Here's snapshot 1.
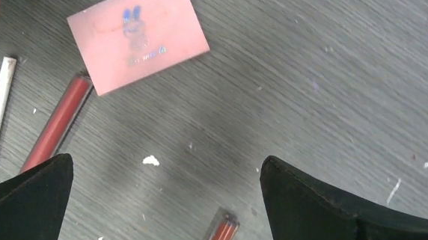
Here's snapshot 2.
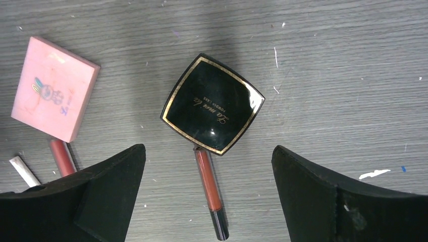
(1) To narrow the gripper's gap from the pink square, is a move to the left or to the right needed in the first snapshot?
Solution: left
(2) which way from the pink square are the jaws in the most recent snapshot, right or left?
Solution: right
